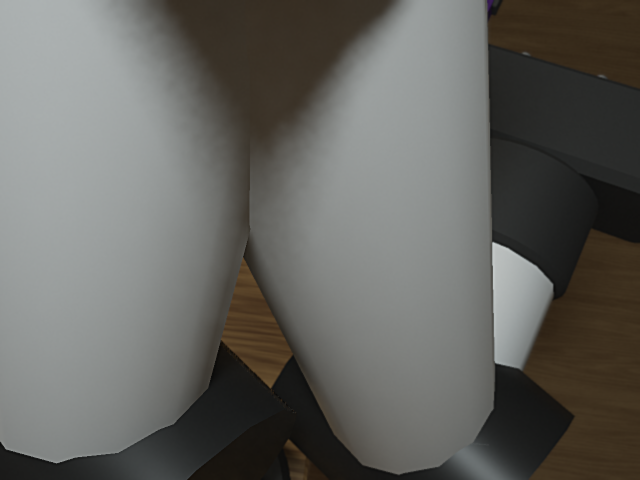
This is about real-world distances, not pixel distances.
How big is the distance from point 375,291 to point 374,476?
135mm

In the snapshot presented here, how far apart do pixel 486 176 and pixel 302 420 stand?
158 mm

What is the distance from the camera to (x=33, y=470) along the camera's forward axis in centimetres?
19.6

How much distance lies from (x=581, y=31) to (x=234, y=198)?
156.9cm

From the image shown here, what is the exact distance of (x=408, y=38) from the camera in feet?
0.387

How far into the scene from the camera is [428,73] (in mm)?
126

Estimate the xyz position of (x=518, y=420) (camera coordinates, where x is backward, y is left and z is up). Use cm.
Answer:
(-27.9, -7.0, -6.4)

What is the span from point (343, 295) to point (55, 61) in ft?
0.283

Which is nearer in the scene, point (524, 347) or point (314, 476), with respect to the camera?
point (524, 347)

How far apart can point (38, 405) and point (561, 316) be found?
1.211m

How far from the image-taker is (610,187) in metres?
0.321

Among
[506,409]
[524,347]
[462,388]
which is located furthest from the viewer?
[524,347]

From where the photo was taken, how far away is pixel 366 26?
11.2cm

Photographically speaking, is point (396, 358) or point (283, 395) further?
point (283, 395)

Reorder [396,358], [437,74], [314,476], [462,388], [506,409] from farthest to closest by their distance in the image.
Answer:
[314,476] → [506,409] → [462,388] → [396,358] → [437,74]

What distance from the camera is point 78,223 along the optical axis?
0.128 m

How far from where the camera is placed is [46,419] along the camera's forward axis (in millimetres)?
179

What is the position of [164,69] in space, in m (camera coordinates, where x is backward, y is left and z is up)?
(-0.107, 0.021, 0.023)

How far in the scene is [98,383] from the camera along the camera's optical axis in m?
0.167

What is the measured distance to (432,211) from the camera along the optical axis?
155 mm

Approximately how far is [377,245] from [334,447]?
15.5cm

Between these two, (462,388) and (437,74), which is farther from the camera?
(462,388)

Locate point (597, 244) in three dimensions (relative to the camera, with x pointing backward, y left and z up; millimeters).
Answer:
(-1352, -476, -8)
